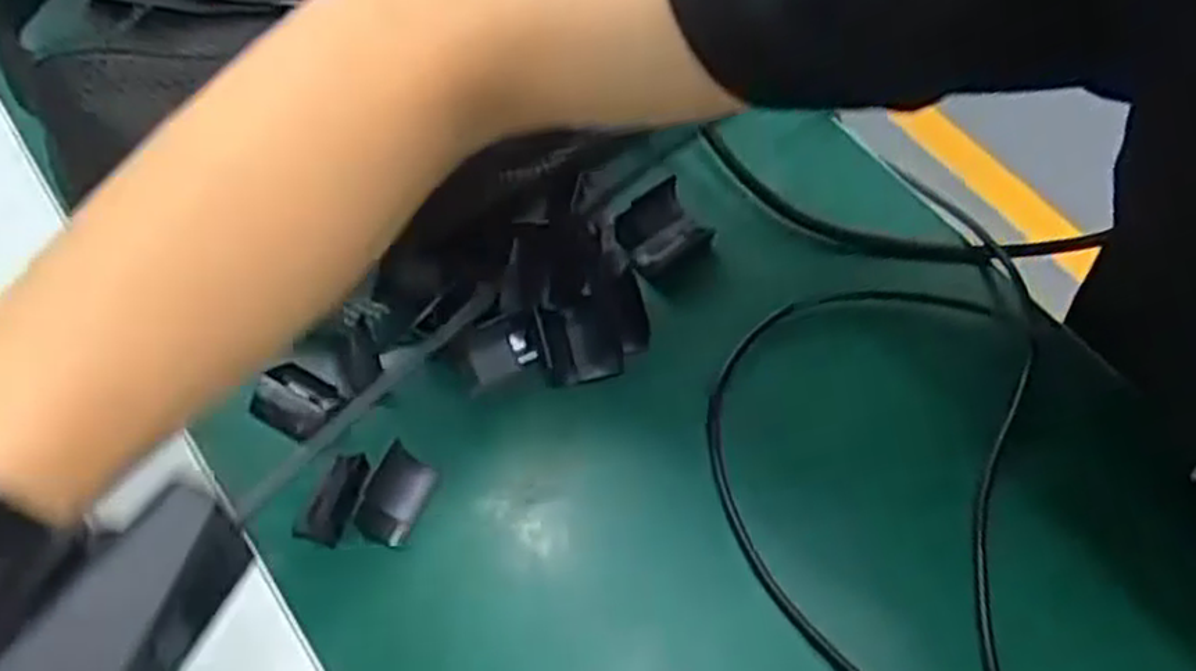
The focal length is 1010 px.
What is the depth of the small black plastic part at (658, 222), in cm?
41.1
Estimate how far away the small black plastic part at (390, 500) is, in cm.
35.9
